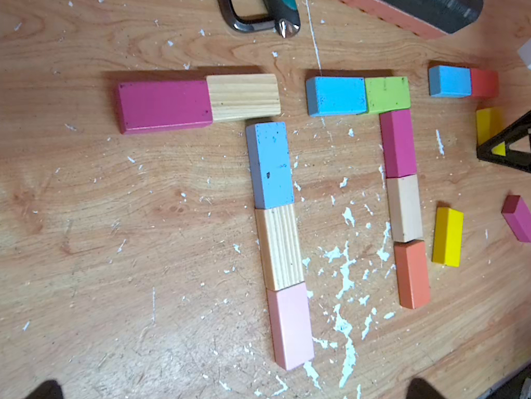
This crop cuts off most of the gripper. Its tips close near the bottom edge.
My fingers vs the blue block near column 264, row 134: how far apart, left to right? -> 0.024 meters to the right
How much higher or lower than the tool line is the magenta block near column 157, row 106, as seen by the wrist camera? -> 0.037 meters up
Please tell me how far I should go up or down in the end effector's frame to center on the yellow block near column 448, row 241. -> 0.118 meters down
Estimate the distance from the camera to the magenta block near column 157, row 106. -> 0.223 meters
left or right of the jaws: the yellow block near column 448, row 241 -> right
